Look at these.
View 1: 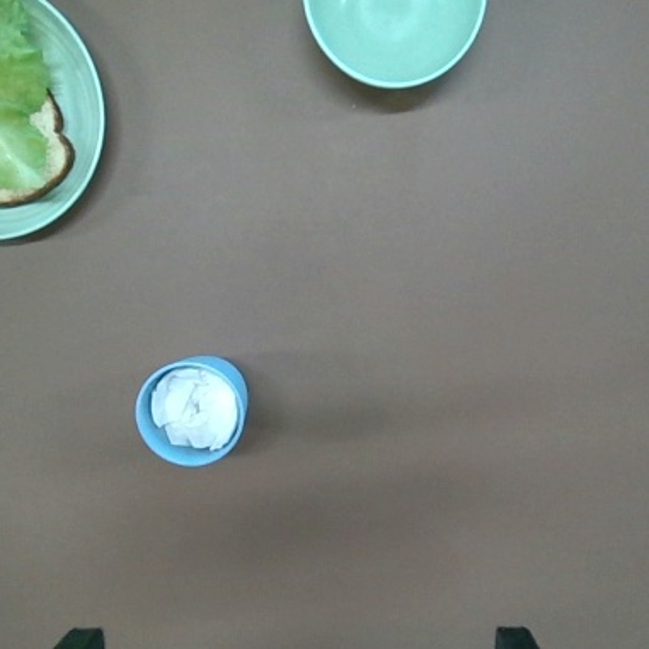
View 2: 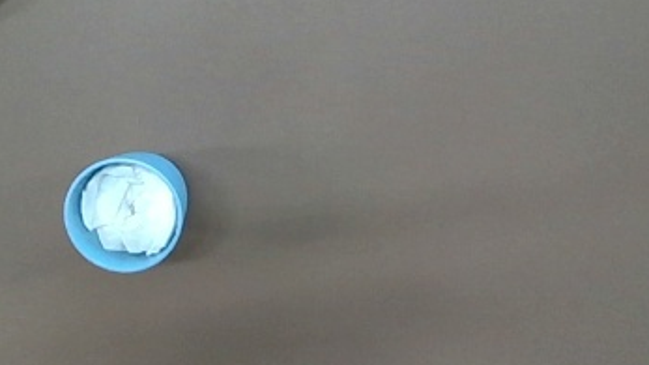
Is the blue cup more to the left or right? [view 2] left
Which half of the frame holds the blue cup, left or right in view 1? left
